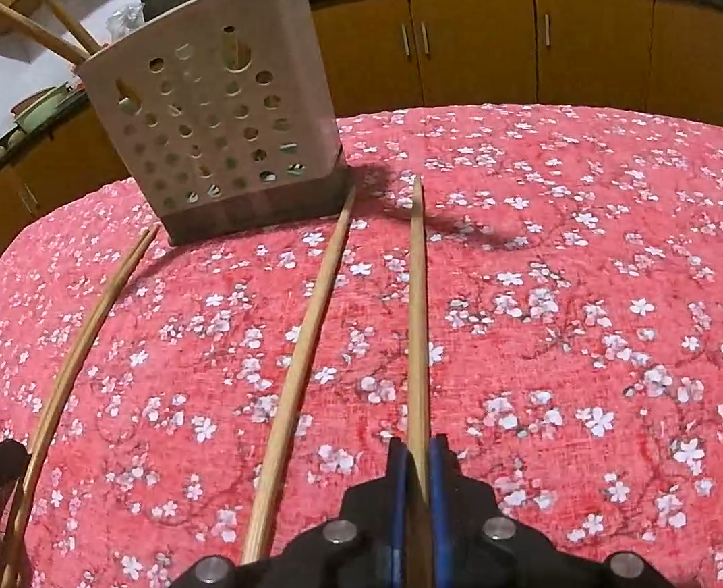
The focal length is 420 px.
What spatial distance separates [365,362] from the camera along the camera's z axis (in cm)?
15.7

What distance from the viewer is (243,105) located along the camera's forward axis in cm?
19.7

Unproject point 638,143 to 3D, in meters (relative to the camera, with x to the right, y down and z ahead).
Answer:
(0.204, -0.124, 0.250)

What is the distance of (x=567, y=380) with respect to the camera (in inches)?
5.15

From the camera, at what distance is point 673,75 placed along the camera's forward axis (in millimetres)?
994

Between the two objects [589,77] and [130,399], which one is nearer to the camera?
[130,399]

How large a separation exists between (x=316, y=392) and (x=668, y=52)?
1571 millimetres

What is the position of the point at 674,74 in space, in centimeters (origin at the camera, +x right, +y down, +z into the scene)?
(103.4, -82.9, 99.2)

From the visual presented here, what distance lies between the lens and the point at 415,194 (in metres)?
0.23

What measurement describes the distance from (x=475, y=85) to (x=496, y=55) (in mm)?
127

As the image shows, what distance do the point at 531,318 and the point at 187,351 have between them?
0.512 ft

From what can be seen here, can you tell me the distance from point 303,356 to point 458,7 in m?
1.28

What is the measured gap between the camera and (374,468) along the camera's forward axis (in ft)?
0.41

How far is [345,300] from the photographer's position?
0.18 meters

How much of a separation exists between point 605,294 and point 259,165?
18.9cm

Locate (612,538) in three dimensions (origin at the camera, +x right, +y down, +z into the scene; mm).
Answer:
(72, 70, 88)

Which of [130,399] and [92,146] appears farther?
[92,146]

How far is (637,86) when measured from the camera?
1069 mm

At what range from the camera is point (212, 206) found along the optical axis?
246 millimetres

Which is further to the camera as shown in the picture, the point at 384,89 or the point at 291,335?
the point at 384,89

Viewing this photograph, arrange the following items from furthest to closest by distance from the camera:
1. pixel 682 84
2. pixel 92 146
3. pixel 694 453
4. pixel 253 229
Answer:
1. pixel 92 146
2. pixel 682 84
3. pixel 253 229
4. pixel 694 453

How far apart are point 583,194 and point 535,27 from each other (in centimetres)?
120.0

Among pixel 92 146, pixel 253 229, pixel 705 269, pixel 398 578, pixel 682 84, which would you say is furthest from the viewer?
pixel 92 146
